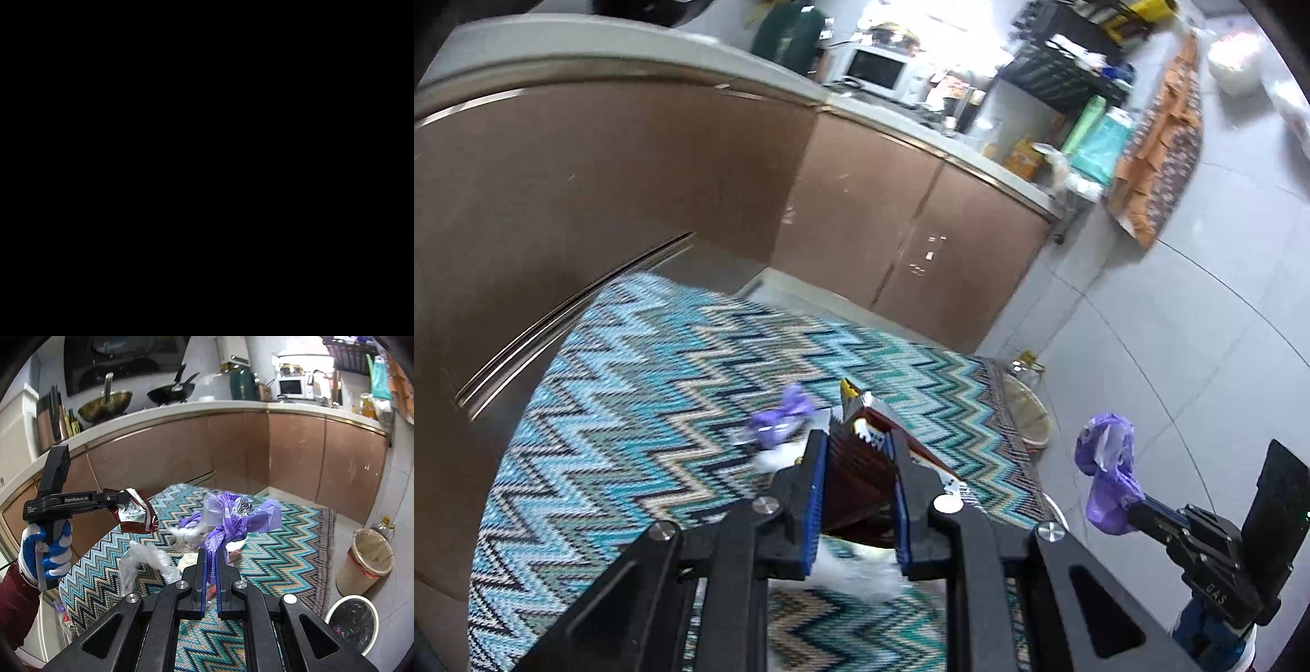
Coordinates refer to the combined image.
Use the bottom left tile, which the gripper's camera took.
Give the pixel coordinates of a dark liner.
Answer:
(352, 623)

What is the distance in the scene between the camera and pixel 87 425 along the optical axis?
2.015 ft

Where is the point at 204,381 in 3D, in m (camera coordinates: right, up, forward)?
(-0.062, 1.202, 1.095)

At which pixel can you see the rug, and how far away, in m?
(285, 543), 0.322 m

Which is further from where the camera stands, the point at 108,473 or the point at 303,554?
the point at 108,473

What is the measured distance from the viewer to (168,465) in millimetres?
671

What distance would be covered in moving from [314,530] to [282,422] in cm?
94.5

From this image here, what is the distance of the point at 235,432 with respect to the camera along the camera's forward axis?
847 millimetres

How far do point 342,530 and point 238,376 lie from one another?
1.432 metres

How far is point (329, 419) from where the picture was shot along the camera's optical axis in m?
0.649

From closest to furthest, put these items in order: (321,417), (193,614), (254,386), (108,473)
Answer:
(193,614) → (108,473) → (321,417) → (254,386)

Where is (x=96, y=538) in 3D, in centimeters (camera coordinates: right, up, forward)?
(-48.9, -11.3, 54.9)

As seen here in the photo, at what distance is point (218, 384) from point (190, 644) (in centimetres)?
177.9

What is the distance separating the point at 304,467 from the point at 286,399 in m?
0.711

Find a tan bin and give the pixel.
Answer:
[367, 561]

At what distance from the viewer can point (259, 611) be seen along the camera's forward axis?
0.053 m

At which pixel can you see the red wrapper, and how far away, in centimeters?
(136, 514), 21.4 centimeters

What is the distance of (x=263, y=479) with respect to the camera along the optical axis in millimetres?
1231

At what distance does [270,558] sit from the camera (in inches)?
11.77

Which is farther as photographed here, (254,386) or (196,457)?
(254,386)

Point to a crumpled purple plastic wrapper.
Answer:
[238, 517]

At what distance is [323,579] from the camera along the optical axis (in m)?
0.222
